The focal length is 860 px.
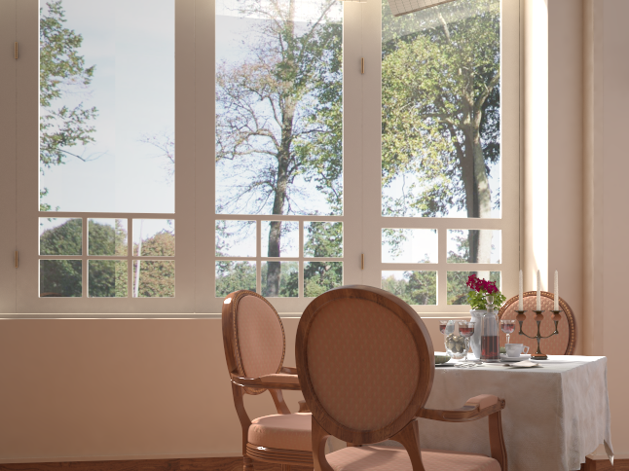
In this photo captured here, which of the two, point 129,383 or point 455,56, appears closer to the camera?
point 129,383

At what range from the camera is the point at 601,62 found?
160 inches

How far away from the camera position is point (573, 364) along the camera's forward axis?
277cm

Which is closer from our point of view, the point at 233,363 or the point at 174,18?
the point at 233,363

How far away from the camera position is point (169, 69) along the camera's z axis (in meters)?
4.38

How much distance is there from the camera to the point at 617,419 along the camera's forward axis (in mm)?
3941

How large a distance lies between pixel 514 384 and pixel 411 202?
202 cm

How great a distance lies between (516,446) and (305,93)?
2436 millimetres

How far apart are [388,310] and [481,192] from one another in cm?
246

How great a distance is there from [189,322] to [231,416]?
494mm

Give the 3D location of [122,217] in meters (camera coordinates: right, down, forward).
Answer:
(-0.93, -0.08, 4.29)

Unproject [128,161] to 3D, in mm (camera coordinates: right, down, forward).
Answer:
(-906, -359, 4326)

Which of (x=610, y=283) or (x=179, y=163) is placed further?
(x=179, y=163)

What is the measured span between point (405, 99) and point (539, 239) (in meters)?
1.00

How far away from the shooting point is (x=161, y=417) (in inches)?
161

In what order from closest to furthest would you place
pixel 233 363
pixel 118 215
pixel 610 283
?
pixel 233 363 < pixel 610 283 < pixel 118 215

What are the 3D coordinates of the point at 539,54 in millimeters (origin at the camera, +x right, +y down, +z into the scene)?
(1121, -897, 4302)

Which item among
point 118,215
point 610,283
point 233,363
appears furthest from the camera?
point 118,215

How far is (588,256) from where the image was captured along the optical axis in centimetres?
407

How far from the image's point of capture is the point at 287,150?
4.40 meters

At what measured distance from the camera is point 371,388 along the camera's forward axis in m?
2.21

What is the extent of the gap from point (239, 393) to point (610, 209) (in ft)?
6.48

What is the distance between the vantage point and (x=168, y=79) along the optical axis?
4.37m
